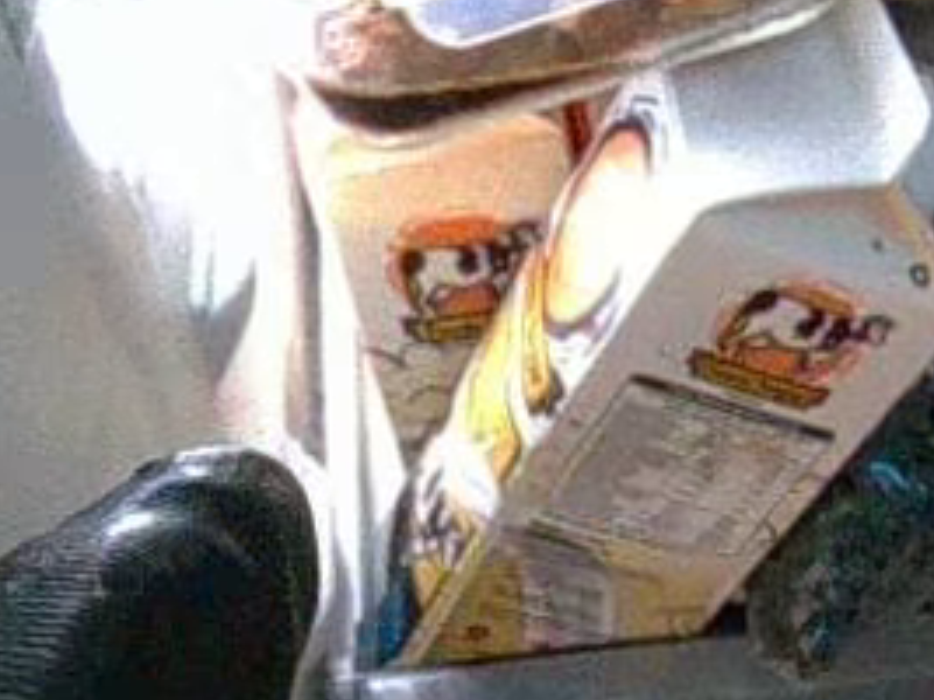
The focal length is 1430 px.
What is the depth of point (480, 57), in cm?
27.2
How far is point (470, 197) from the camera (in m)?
0.362
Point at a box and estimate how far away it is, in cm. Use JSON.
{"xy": [736, 295], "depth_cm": 29.1}
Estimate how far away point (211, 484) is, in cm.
9.1
